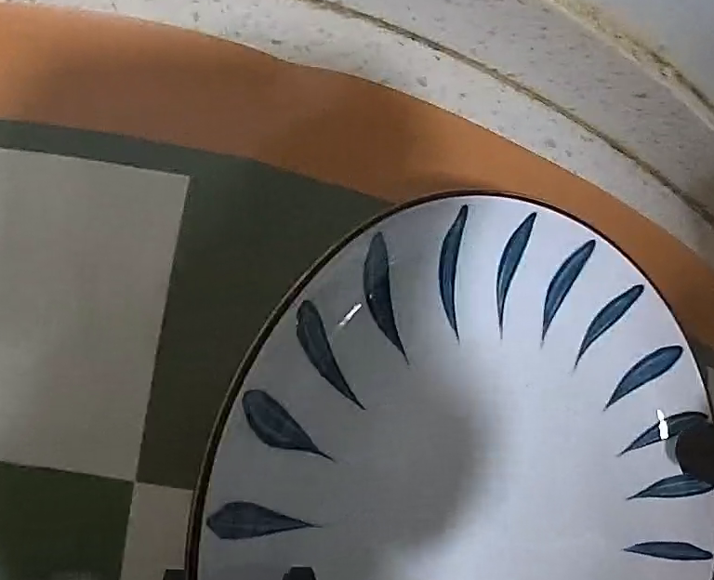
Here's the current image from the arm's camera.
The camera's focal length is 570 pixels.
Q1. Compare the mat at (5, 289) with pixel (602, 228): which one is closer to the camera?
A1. The mat at (5, 289).

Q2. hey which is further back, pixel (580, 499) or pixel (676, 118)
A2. Pixel (676, 118).

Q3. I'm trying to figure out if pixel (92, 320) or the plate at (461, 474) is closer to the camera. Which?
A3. Pixel (92, 320).

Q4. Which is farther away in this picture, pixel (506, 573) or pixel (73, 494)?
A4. Pixel (506, 573).

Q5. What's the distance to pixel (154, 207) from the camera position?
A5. 13.8 centimetres.

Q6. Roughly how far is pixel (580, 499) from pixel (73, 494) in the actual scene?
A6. 15.1 centimetres.

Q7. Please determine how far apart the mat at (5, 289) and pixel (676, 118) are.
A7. 27.6 centimetres.

